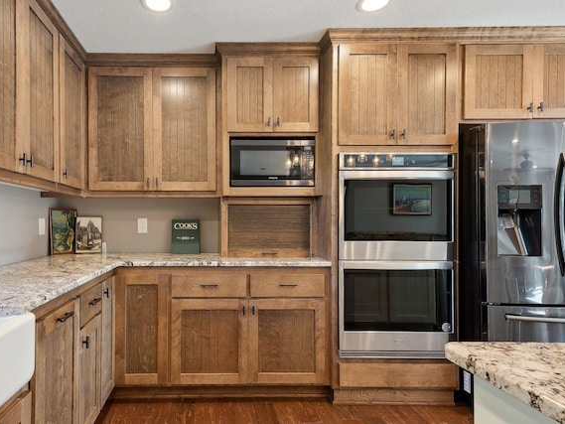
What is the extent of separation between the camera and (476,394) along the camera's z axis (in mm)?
708

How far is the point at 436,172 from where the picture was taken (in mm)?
2320

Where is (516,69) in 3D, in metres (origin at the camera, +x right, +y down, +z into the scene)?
(1.53, -0.94, 2.37)

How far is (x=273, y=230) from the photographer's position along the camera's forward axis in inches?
112

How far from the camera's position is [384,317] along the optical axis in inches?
91.3

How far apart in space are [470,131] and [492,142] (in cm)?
17

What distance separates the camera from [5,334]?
97 centimetres

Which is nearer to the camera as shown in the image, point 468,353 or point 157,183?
point 468,353

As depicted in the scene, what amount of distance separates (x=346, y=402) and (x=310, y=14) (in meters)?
2.39

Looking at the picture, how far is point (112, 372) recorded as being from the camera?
7.63ft

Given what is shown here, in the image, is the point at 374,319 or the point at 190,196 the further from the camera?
the point at 190,196

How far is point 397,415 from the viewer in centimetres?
221

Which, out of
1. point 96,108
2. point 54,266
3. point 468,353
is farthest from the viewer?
point 96,108

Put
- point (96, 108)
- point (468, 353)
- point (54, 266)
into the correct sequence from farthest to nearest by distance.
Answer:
point (96, 108)
point (54, 266)
point (468, 353)

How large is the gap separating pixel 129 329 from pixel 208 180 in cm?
114

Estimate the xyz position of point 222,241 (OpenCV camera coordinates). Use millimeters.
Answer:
(-445, 222, 2763)

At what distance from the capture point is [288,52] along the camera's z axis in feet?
8.39

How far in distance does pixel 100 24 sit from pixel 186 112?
74 cm

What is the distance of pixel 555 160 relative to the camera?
2102mm

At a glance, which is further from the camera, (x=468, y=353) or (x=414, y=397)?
(x=414, y=397)

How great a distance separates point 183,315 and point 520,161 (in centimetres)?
226

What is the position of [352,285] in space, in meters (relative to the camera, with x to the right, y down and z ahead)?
(0.44, 0.47, 2.33)

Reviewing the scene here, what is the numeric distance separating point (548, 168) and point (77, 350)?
105 inches
